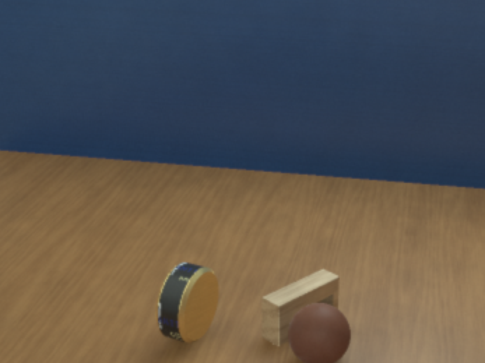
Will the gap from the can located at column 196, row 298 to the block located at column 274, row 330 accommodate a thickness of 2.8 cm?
yes
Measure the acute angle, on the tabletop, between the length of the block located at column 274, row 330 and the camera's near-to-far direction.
about 49 deg
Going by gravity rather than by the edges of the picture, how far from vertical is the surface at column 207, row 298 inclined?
about 0 deg
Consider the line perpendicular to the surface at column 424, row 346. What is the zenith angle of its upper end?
about 0 deg
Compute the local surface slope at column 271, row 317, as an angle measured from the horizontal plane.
about 90 deg
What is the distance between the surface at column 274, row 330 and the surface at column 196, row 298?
about 9.4 cm
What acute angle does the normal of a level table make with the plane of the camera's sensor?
about 22 deg
